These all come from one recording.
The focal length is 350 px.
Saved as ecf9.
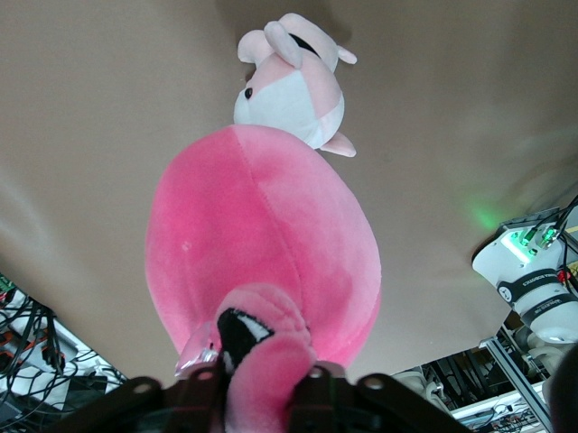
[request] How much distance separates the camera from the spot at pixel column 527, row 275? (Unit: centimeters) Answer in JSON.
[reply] {"estimate_cm": 77.0}
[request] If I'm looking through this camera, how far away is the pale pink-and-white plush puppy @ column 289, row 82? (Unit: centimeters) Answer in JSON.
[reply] {"estimate_cm": 32.4}
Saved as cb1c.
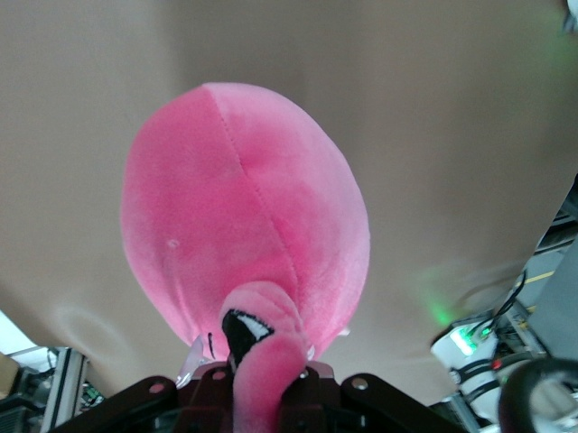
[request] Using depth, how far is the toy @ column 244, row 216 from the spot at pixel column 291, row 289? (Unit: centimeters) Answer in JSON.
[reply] {"estimate_cm": 3.9}
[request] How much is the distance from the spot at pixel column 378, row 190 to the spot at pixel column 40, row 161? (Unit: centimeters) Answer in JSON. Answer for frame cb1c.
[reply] {"estimate_cm": 53.1}
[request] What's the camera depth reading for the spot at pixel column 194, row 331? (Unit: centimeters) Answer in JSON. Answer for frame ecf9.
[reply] {"estimate_cm": 14.8}
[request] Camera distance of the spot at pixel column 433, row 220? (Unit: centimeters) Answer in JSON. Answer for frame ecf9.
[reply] {"estimate_cm": 74.6}
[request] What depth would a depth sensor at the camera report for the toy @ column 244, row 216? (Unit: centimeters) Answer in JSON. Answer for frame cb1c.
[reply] {"estimate_cm": 16.0}
